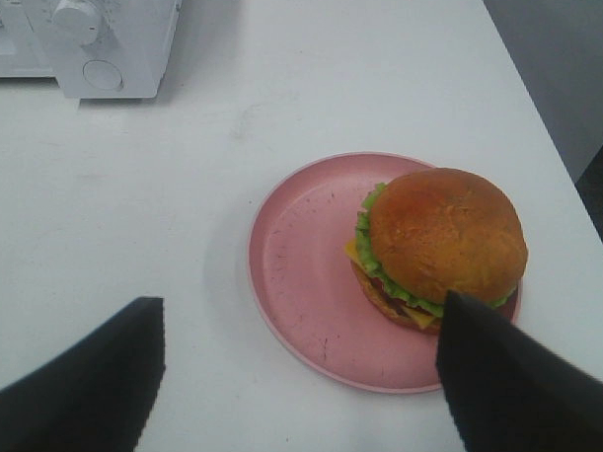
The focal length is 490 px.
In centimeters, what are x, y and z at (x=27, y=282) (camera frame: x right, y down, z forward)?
(-21.8, 4.5, 39.7)

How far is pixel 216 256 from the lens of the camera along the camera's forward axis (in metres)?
0.412

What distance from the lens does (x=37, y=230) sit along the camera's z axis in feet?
1.402

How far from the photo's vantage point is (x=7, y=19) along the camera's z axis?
427 millimetres

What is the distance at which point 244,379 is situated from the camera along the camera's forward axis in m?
0.353

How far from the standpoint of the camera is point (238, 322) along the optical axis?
0.378m

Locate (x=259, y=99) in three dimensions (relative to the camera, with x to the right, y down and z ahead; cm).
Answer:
(-4.6, -13.8, 53.2)

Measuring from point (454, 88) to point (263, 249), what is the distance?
30.4 centimetres

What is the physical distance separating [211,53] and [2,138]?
0.241m

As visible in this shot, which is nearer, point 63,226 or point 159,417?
point 159,417

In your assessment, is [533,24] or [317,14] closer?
[317,14]

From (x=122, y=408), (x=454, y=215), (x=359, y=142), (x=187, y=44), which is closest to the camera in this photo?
(x=122, y=408)

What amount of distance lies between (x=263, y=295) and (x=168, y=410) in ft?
0.331

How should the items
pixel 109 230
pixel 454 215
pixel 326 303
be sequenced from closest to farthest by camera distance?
pixel 454 215 < pixel 326 303 < pixel 109 230

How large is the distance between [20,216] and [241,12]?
0.375 meters

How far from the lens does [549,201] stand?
17.83 inches

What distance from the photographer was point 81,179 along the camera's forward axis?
0.461 m

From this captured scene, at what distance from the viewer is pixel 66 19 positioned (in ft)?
1.346

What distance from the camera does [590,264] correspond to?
414 millimetres

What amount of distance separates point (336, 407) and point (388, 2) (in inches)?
21.05

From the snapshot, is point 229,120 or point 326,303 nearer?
point 326,303

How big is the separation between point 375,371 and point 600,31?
30.09 inches

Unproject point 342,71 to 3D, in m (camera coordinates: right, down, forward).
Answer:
(0.048, -0.179, 0.564)
